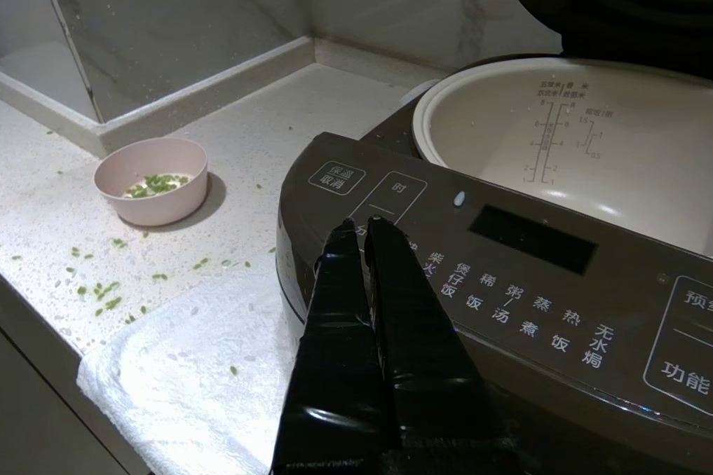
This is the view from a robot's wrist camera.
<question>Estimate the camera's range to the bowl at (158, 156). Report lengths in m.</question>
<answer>About 0.531 metres.</answer>
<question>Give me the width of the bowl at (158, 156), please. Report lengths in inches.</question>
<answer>About 4.8 inches.</answer>
